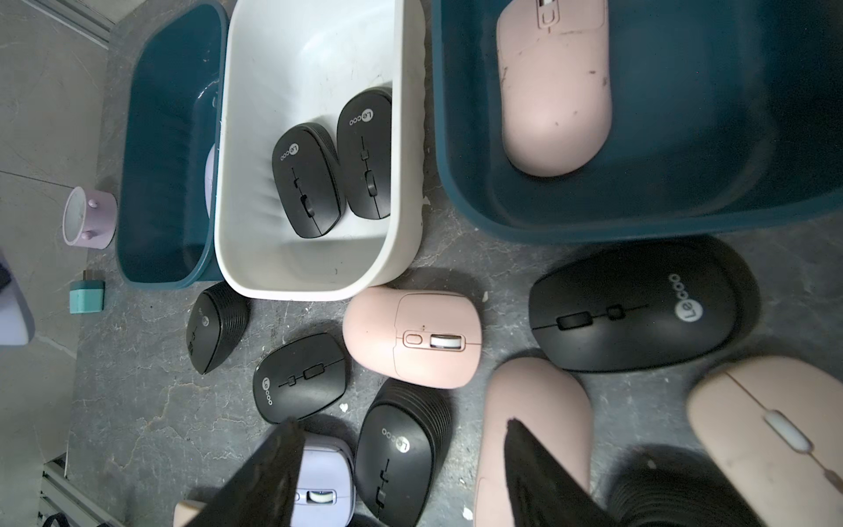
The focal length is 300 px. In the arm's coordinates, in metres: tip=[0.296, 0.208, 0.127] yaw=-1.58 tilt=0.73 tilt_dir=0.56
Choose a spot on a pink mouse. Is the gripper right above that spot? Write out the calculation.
Pink mouse: pixel (411, 333)
Where the gripper would land: (478, 371)
Gap right in the picture ≈ -0.037 m
Gap up in the picture ≈ 0.022 m
Picture right, in the arm's axes = (cos(yaw), sin(yaw)) = (cos(-1.58), sin(-1.58)) = (-0.009, -1.000)
Picture up, in the arm's axes = (-sin(yaw), cos(yaw)) = (1.000, -0.009)
Move = gap right × picture right + gap up × picture up = -0.037 × (-0.009, -1.000) + 0.022 × (1.000, -0.009) = (0.022, 0.037) m
New position = tip + move = (0.296, 0.208) + (0.022, 0.037) = (0.318, 0.245) m
Distance to move = √(0.022² + 0.037²) = 0.043 m
Lined up (within 0.02 m)? 0.043 ≥ 0.02, so no
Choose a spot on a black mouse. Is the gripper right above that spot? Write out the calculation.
Black mouse: pixel (405, 431)
Where the gripper would land: (478, 371)
Gap right in the picture ≈ -0.044 m
Gap up in the picture ≈ -0.035 m
Picture right, in the arm's axes = (cos(yaw), sin(yaw)) = (cos(-1.58), sin(-1.58)) = (-0.009, -1.000)
Picture up, in the arm's axes = (-sin(yaw), cos(yaw)) = (1.000, -0.009)
Move = gap right × picture right + gap up × picture up = -0.044 × (-0.009, -1.000) + (-0.035) × (1.000, -0.009) = (-0.035, 0.044) m
New position = tip + move = (0.296, 0.208) + (-0.035, 0.044) = (0.261, 0.252) m
Distance to move = √((-0.035)² + 0.044²) = 0.056 m
Lined up (within 0.02 m)? 0.056 ≥ 0.02, so no
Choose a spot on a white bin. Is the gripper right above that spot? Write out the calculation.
White bin: pixel (311, 52)
Where the gripper would land: (478, 371)
Gap right in the picture ≈ -0.149 m
Gap up in the picture ≈ 0.261 m
Picture right, in the arm's axes = (cos(yaw), sin(yaw)) = (cos(-1.58), sin(-1.58)) = (-0.009, -1.000)
Picture up, in the arm's axes = (-sin(yaw), cos(yaw)) = (1.000, -0.009)
Move = gap right × picture right + gap up × picture up = -0.149 × (-0.009, -1.000) + 0.261 × (1.000, -0.009) = (0.262, 0.147) m
New position = tip + move = (0.296, 0.208) + (0.262, 0.147) = (0.558, 0.355) m
Distance to move = √(0.262² + 0.147²) = 0.300 m
Lined up (within 0.02 m)? 0.300 ≥ 0.02, so no
